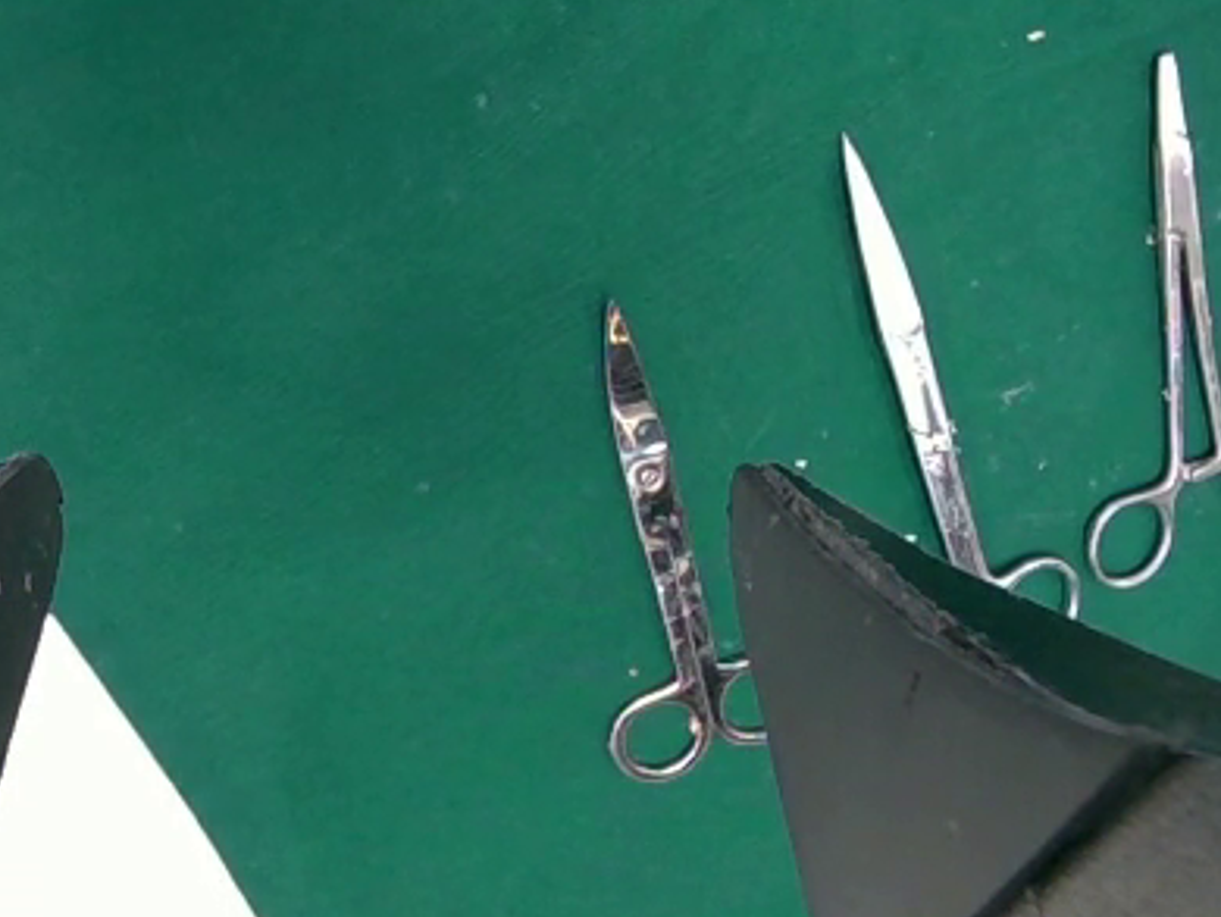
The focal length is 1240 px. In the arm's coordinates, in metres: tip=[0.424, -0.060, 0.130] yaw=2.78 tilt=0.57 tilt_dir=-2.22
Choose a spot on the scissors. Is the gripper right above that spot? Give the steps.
Scissors: at (1178, 220)
Spot straight below the gripper: (326, 253)
Gap right in the image ≈ 0.198 m
Gap up in the image ≈ -0.001 m
Image right, in the arm's axes = (cos(yaw), sin(yaw)) = (cos(2.78), sin(2.78)) = (-0.935, 0.354)
Image up, in the arm's axes = (-sin(yaw), cos(yaw)) = (-0.354, -0.935)
Move = gap right · image right + gap up · image up = 0.198 · (-0.935, 0.354) + (-0.001) · (-0.354, -0.935) = (-0.185, 0.071) m
Goal = tip + move = (0.424, -0.060) + (-0.185, 0.071) = (0.239, 0.011) m
Length of the move = √((-0.185)² + 0.071²) = 0.198 m
Lined up (within 0.02 m)? 0.198 ≥ 0.02, so no
